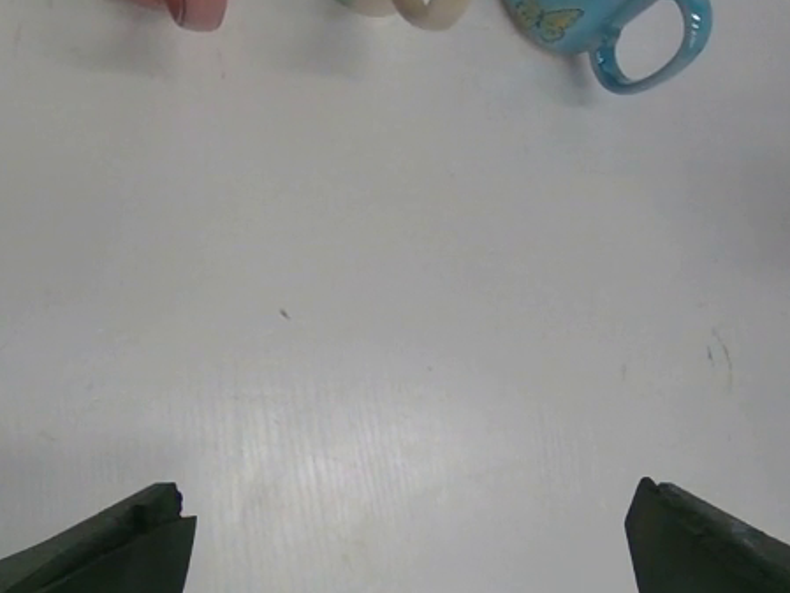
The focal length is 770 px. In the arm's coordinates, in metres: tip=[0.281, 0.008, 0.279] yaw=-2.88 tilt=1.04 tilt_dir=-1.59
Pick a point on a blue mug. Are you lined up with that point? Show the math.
Blue mug: pixel (572, 13)
Spot straight below the gripper: (204, 489)
Gap right in the image ≈ 0.194 m
Gap up in the image ≈ 0.278 m
Image right, in the arm's axes = (cos(yaw), sin(yaw)) = (cos(-2.88), sin(-2.88)) = (-0.966, -0.259)
Image up, in the arm's axes = (-sin(yaw), cos(yaw)) = (0.259, -0.966)
Move = gap right × image right + gap up × image up = 0.194 × (-0.966, -0.259) + 0.278 × (0.259, -0.966) = (-0.115, -0.319) m
Target = tip + move = (0.281, 0.008) + (-0.115, -0.319) = (0.166, -0.311) m
Length of the move = √((-0.115)² + (-0.319)²) = 0.339 m
Lined up (within 0.02 m)? 0.339 ≥ 0.02, so no
